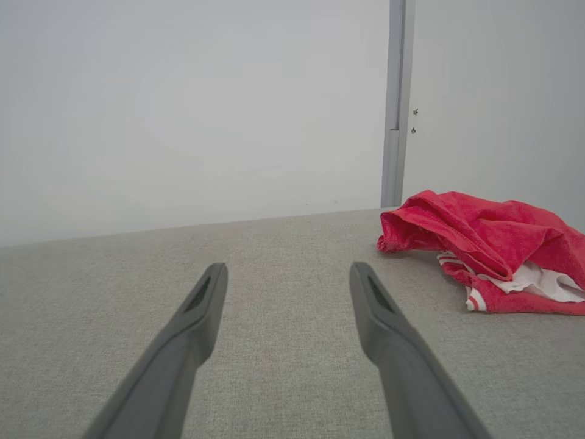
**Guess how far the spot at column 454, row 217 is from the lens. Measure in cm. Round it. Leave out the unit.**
29

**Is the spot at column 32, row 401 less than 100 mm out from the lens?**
No.

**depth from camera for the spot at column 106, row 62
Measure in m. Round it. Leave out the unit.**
0.53

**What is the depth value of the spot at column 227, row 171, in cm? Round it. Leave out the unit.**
64

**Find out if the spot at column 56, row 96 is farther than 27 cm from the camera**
Yes.

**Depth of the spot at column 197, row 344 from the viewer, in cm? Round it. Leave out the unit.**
8

